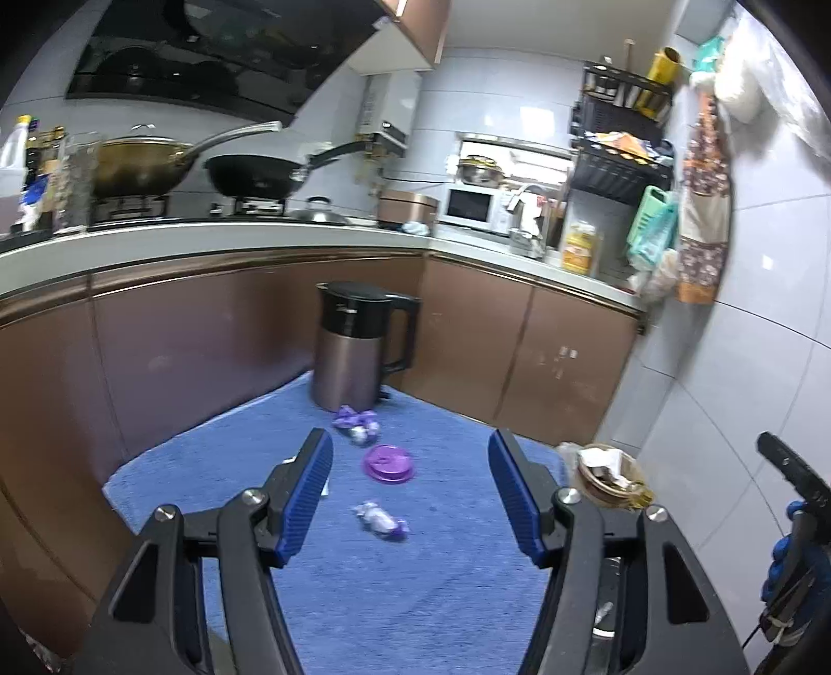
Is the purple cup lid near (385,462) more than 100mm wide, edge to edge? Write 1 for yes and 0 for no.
0
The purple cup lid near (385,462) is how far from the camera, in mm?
485
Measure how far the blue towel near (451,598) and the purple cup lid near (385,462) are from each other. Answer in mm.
244
